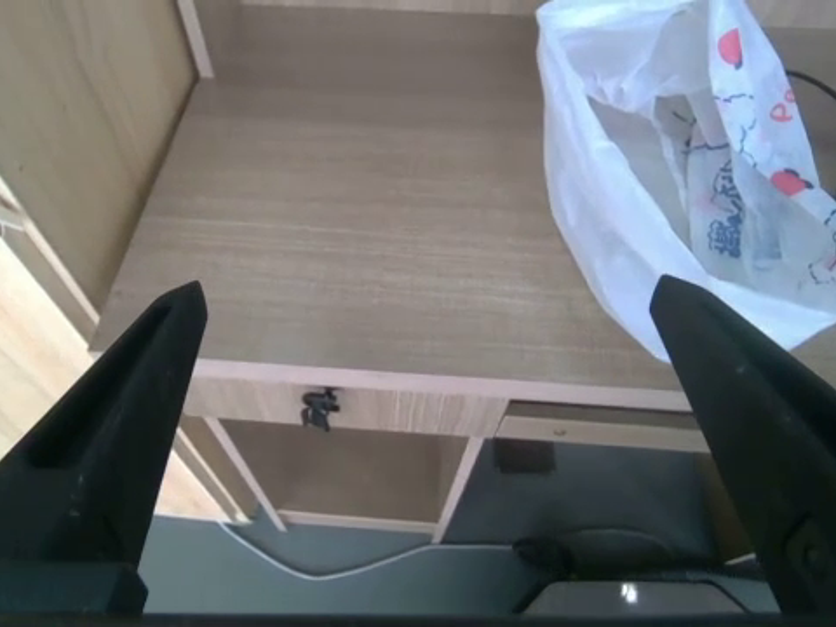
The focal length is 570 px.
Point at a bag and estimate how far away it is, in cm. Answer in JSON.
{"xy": [692, 201], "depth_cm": 48.5}
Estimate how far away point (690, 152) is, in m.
0.51
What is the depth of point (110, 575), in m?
0.07
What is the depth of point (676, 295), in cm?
12.0
